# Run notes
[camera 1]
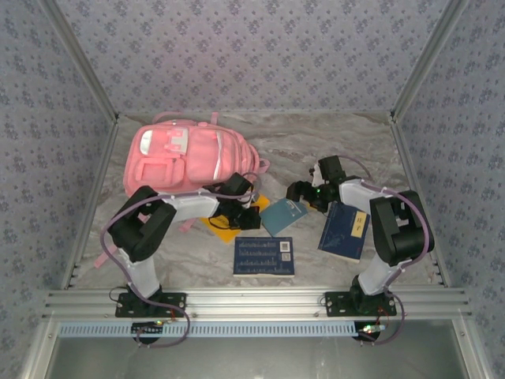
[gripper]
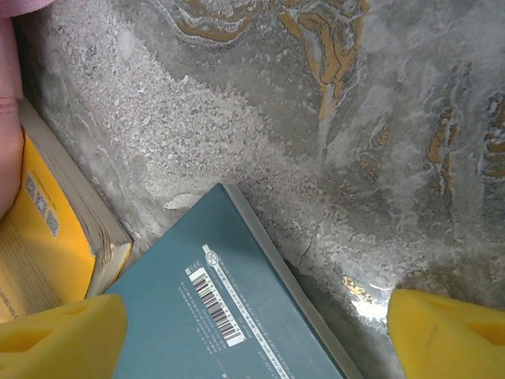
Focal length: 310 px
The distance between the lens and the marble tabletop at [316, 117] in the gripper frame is 9.5 centimetres.
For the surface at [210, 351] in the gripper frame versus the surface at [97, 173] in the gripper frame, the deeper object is the surface at [97, 173] in the gripper frame.
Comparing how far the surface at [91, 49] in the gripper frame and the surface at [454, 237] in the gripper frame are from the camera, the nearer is the surface at [454, 237] in the gripper frame.
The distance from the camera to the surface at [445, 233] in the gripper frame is 8.1 centimetres.
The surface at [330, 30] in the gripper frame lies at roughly 8.7 centimetres from the camera.
